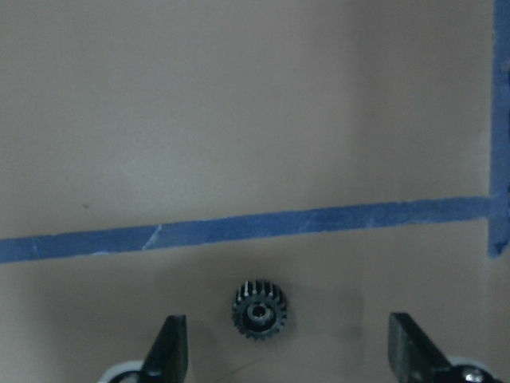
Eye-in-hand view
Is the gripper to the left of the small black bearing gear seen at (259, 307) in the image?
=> Nope
